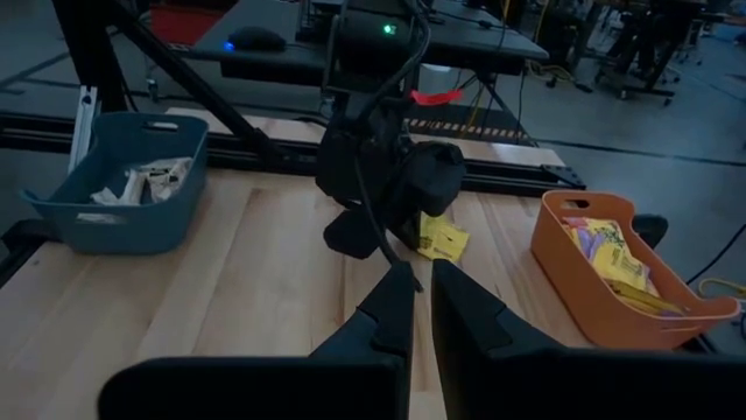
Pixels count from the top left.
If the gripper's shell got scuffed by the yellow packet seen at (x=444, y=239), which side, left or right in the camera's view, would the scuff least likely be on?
Left
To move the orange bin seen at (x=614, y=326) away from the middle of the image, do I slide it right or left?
Right
